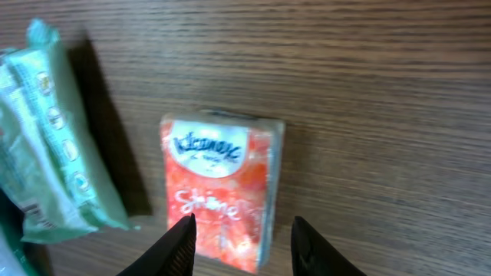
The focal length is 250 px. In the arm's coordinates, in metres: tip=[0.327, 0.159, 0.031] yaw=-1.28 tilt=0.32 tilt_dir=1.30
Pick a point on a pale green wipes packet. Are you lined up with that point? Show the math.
Pale green wipes packet: at (55, 179)
Spot straight below the gripper: (253, 206)
Error right in the picture ≈ -0.123 m
Error up in the picture ≈ -0.004 m
Picture right, in the arm's axes = (cos(yaw), sin(yaw)) = (cos(-1.28), sin(-1.28)) = (0.287, -0.958)
Picture up, in the arm's axes = (-sin(yaw), cos(yaw)) = (0.958, 0.287)
Move = error right * picture right + error up * picture up = -0.123 * (0.287, -0.958) + (-0.004) * (0.958, 0.287) = (-0.039, 0.117) m
Goal = tip + move = (0.327, 0.159) + (-0.039, 0.117) = (0.288, 0.276) m
Length of the move = sqrt((-0.039)^2 + 0.117^2) = 0.123 m
Lined up (within 0.02 m)? 0.123 >= 0.02, so no
